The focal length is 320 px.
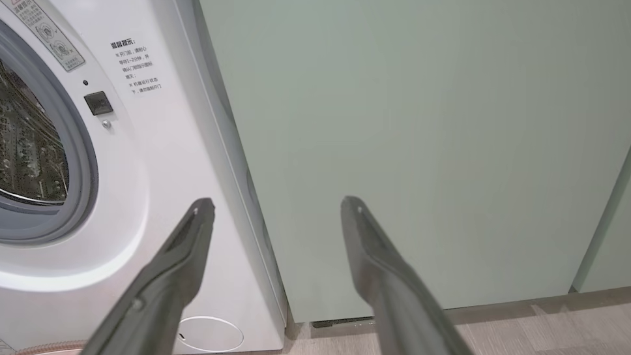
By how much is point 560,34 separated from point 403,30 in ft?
0.47

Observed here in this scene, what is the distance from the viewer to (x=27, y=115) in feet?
1.84

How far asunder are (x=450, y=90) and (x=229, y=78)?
213 mm

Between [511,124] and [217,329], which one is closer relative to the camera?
[511,124]

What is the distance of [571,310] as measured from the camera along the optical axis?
584 millimetres

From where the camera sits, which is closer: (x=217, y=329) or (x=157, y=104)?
(x=157, y=104)

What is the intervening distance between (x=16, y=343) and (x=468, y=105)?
0.85 m

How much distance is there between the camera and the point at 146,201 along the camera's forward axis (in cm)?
36.1

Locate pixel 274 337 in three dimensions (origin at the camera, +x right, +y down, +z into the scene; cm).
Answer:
(-6.9, 27.0, 52.8)

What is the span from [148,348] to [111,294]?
50.1 cm

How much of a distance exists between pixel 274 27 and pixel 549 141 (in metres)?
0.31

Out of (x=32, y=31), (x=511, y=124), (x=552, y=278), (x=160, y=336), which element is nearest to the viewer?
(x=160, y=336)

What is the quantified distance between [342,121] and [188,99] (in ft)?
0.51

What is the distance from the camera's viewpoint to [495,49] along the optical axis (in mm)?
308

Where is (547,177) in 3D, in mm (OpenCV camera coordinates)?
(265, 0, 392)

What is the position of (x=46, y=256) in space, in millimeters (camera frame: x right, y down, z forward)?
(-404, 120, 428)

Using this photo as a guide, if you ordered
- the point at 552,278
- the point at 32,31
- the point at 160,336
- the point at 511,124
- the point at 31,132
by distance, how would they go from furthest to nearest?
1. the point at 31,132
2. the point at 552,278
3. the point at 511,124
4. the point at 32,31
5. the point at 160,336

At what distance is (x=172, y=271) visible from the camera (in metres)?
0.07

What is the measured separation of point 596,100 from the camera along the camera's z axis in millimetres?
344

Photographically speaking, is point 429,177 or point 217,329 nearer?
point 429,177

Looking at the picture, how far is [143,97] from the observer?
0.29 metres

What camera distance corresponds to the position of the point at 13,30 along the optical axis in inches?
10.52

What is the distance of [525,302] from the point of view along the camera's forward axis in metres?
0.61
